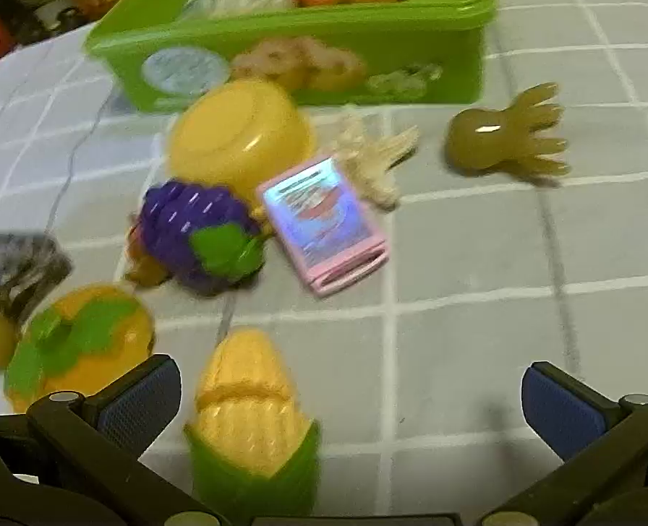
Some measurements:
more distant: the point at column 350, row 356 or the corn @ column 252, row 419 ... the point at column 350, row 356
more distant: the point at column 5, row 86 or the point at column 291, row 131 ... the point at column 5, row 86
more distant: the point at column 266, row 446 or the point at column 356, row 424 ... the point at column 356, row 424
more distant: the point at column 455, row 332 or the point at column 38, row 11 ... the point at column 38, row 11
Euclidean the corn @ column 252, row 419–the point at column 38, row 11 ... 167.9 cm
